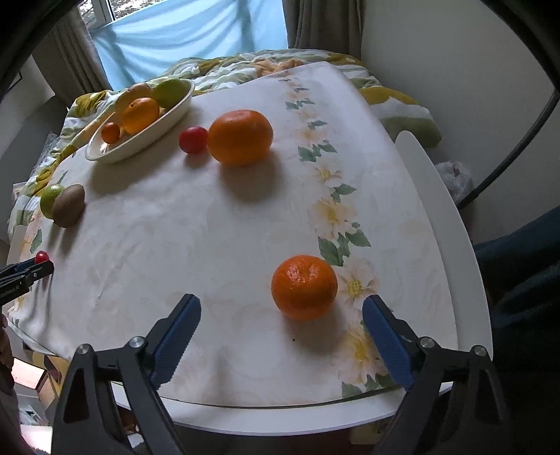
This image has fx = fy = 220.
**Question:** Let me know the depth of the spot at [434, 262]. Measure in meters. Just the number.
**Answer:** 0.125

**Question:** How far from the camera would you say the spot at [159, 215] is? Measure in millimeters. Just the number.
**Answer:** 173

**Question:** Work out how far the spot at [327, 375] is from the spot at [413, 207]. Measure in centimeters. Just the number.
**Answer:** 13.7

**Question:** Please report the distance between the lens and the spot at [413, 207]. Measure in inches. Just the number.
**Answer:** 5.8

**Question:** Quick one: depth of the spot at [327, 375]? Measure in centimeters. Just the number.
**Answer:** 10.6

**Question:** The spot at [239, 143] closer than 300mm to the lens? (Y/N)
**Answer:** Y

